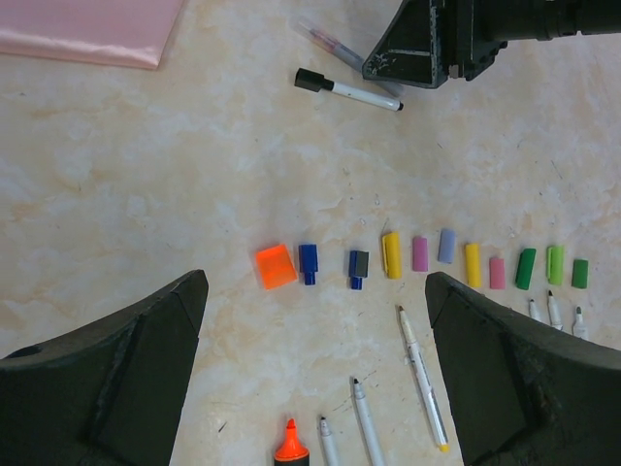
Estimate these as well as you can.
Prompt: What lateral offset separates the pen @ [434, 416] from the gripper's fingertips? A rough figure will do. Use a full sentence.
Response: The off-center distance of the pen @ [434, 416] from the gripper centerline is 103 mm right.

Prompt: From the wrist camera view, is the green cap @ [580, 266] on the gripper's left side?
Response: Nope.

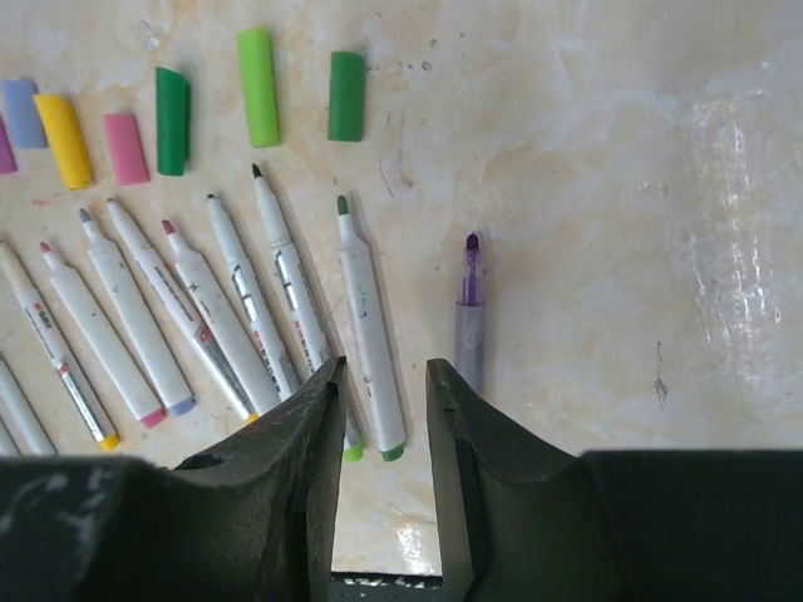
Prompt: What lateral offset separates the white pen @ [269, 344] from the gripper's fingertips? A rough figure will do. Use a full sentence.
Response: The off-center distance of the white pen @ [269, 344] from the gripper centerline is 54 mm left.

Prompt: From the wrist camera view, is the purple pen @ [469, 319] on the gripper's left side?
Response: Nope.

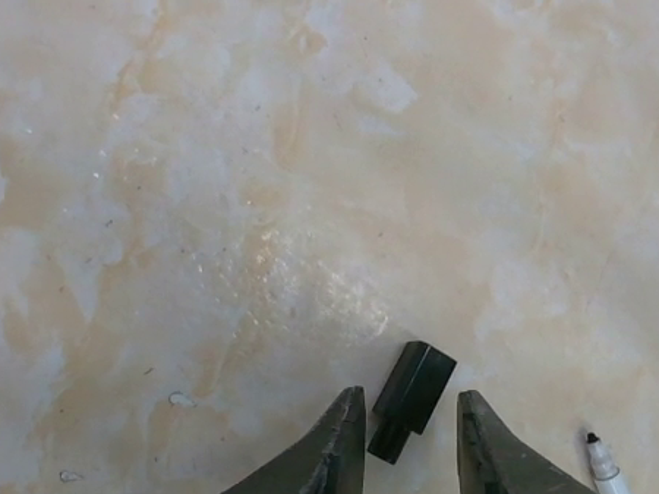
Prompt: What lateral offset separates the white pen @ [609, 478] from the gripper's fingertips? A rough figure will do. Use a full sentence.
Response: The off-center distance of the white pen @ [609, 478] from the gripper centerline is 63 mm right.

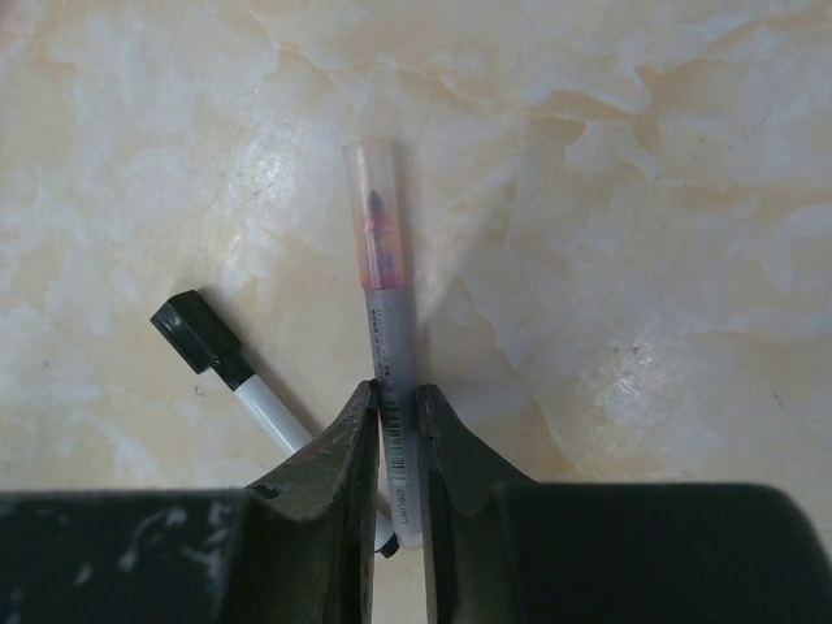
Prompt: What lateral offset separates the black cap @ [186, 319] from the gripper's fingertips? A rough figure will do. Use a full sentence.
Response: The off-center distance of the black cap @ [186, 319] from the gripper centerline is 65 mm left.

